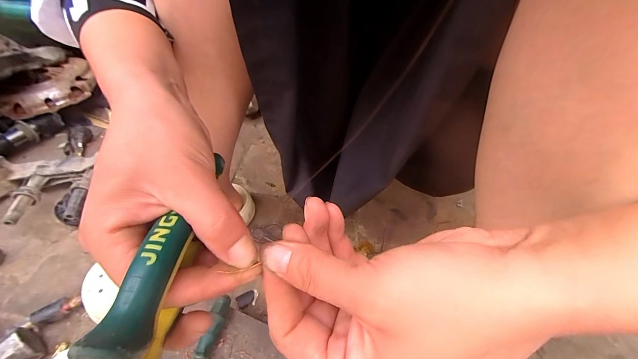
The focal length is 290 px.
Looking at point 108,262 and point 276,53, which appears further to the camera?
point 276,53

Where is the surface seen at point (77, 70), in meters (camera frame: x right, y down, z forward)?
(-0.523, -0.235, 0.634)

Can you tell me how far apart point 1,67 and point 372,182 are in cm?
68.8

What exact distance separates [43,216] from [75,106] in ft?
0.880

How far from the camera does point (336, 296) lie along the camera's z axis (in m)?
0.122

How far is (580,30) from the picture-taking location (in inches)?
5.31

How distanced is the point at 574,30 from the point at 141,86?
8.71 inches

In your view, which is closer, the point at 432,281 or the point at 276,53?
the point at 432,281

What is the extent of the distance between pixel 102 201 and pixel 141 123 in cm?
4.2

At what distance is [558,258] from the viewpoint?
4.53 inches

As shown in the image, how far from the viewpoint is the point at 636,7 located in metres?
0.118

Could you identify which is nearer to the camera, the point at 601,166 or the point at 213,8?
the point at 601,166

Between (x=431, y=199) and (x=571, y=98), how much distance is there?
419 millimetres

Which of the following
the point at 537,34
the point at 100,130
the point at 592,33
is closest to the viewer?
the point at 592,33

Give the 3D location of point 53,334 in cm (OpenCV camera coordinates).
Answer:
(-33.1, 19.3, 36.5)

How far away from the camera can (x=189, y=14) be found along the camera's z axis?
242mm

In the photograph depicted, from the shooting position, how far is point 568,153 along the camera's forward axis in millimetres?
157

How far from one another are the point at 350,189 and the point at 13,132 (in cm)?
66.4

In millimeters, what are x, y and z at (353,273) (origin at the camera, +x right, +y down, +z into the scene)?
(14, 39, 121)

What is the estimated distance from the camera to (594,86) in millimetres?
138

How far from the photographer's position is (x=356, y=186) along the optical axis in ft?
0.962

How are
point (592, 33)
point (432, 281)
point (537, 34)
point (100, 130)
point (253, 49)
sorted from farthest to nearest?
point (100, 130), point (253, 49), point (537, 34), point (592, 33), point (432, 281)

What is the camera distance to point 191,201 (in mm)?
136
